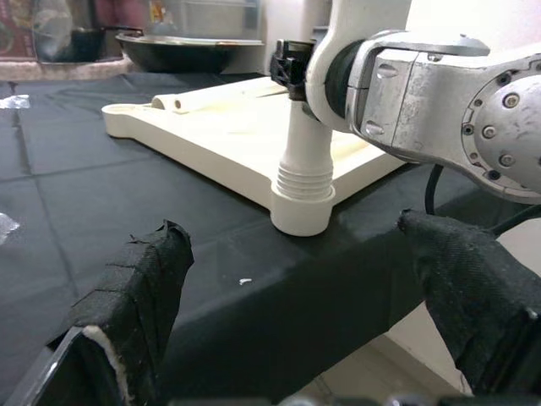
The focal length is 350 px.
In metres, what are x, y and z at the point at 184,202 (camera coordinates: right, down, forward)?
(-0.089, 0.000, 0.345)

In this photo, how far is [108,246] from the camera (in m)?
0.276

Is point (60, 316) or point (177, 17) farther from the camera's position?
point (177, 17)

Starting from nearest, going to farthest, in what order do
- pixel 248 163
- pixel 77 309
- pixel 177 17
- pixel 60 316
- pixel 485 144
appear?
pixel 77 309 < pixel 485 144 < pixel 60 316 < pixel 248 163 < pixel 177 17

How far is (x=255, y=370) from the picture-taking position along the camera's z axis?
0.247m

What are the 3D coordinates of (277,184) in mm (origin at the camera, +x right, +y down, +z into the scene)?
(4, -15, 287)

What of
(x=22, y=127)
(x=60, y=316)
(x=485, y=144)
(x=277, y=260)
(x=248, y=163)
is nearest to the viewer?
(x=485, y=144)

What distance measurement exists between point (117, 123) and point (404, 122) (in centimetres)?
43.0

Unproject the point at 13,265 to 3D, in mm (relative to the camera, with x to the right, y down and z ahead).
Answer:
(-189, 45, 247)

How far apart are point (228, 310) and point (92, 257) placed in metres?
0.118

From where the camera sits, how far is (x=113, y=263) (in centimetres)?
7.5

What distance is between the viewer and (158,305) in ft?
0.263

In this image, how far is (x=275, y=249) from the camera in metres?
0.289

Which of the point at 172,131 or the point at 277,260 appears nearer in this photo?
the point at 277,260

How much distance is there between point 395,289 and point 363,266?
0.058 meters

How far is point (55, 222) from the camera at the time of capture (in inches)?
11.76

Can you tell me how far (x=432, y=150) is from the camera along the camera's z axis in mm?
154

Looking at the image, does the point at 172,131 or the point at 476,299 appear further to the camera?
the point at 172,131

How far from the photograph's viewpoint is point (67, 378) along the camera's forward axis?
5.6cm

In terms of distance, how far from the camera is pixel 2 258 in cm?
25.2

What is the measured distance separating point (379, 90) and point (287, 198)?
0.135 metres

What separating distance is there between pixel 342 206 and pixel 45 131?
0.437 meters

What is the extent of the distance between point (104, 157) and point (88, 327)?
414mm
